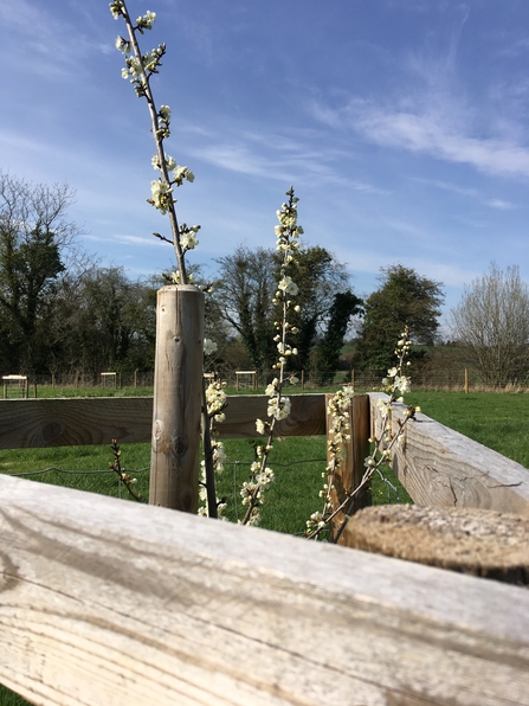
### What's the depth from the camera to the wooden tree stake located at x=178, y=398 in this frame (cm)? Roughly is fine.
Approximately 115 centimetres.

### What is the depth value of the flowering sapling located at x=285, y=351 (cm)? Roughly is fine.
Approximately 151 centimetres.

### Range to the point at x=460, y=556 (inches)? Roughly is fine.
Roughly 28 inches.

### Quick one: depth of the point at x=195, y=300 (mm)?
The depth is 1151 millimetres.

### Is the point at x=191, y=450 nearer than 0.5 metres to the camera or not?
No

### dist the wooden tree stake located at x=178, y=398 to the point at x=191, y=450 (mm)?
Estimated: 85 millimetres.

